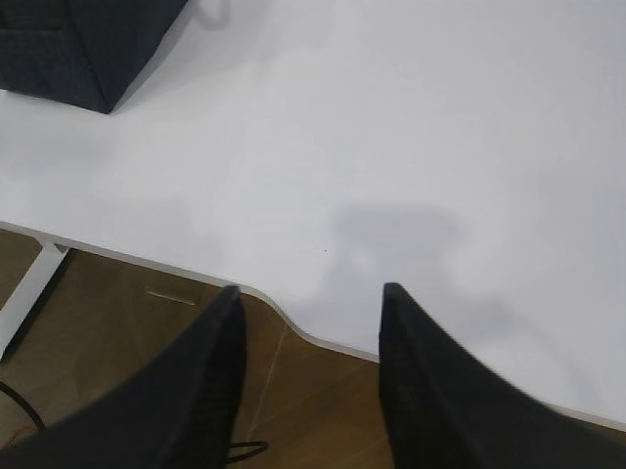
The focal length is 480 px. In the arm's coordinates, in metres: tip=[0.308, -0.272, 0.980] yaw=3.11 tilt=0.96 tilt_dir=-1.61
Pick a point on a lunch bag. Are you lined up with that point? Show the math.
Lunch bag: pixel (79, 50)
Spot straight below the gripper: (301, 429)
Error right in the picture: about -0.180 m
Error up in the picture: about 0.277 m
Picture right, in the arm's axes = (cos(yaw), sin(yaw)) = (cos(3.11), sin(3.11)) = (-1.000, 0.032)
Picture up, in the arm's axes = (-sin(yaw), cos(yaw)) = (-0.032, -1.000)
Move = error right * picture right + error up * picture up = -0.180 * (-1.000, 0.032) + 0.277 * (-0.032, -1.000) = (0.171, -0.283) m
Target = tip + move = (0.308, -0.272) + (0.171, -0.283) = (0.479, -0.555) m
Length of the move = sqrt(0.171^2 + (-0.283)^2) = 0.331 m
Lined up (within 0.02 m)? 0.331 >= 0.02, so no
